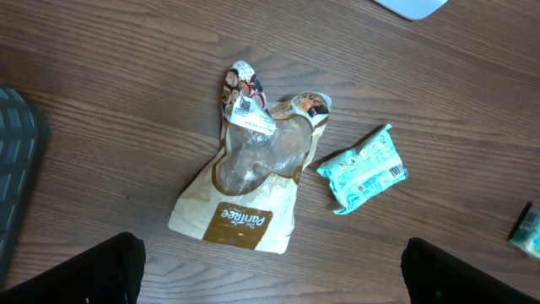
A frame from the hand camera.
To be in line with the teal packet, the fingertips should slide 0.118 m right.
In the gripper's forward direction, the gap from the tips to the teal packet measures 0.235 m.
